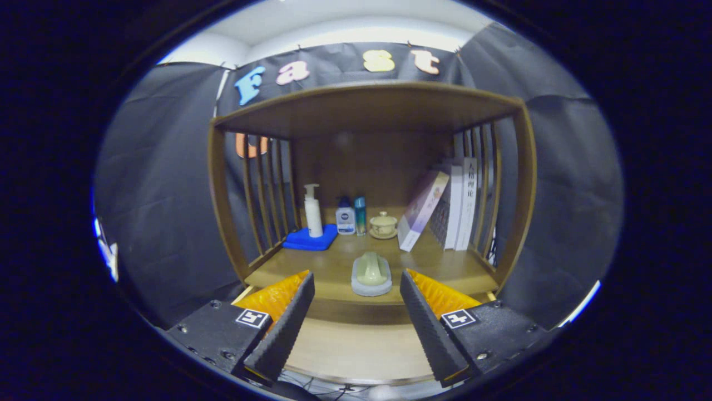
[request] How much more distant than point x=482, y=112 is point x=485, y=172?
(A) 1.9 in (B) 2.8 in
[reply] B
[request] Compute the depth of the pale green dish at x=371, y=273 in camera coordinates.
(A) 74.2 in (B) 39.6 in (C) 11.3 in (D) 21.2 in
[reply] C
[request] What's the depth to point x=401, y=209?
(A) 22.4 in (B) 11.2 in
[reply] A
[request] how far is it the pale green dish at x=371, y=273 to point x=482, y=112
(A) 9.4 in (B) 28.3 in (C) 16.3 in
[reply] C
